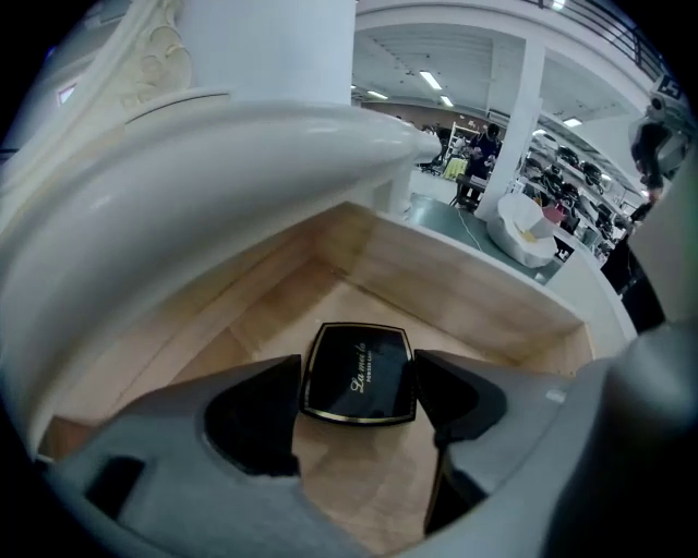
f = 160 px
Please compute the straight-line distance between the black compact at pixel column 360, row 371 and pixel column 267, row 294. Say it as you would aloud. It may not be in the frame, in which case answer NOT_FOUND. one hundred twenty-two millimetres
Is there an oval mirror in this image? no
